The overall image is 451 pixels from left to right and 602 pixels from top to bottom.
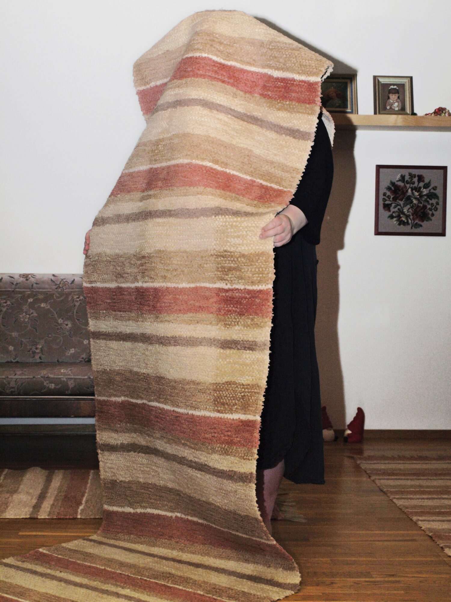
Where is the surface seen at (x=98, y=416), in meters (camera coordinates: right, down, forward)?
(-0.40, 0.36, 1.90)

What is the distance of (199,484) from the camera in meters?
1.64

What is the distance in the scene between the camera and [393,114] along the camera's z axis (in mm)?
3352

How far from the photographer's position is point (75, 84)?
10.5 ft

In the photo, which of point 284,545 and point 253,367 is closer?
point 253,367

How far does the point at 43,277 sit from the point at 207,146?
1.76 meters

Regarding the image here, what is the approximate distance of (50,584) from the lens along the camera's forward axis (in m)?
1.50

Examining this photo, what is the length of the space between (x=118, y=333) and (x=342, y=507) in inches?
42.1

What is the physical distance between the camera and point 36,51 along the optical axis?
318cm

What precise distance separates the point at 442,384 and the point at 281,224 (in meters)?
2.32

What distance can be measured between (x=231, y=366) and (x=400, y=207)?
7.31 feet

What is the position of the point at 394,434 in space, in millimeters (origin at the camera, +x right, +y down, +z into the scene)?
(961, 762, 3445)

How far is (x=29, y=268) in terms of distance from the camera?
3273 millimetres

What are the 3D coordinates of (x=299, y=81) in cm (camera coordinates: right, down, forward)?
(21, -62, 171)

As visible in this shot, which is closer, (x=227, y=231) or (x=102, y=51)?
(x=227, y=231)

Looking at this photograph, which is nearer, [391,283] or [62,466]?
[62,466]

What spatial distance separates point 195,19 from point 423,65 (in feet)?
6.56

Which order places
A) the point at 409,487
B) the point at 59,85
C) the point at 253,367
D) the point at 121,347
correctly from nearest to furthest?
the point at 253,367 < the point at 121,347 < the point at 409,487 < the point at 59,85

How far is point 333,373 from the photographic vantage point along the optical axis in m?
3.44

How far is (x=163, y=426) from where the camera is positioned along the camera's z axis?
1710 millimetres

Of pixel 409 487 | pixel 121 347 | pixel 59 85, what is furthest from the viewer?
pixel 59 85

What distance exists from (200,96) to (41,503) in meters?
1.48

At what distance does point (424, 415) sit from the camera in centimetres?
347
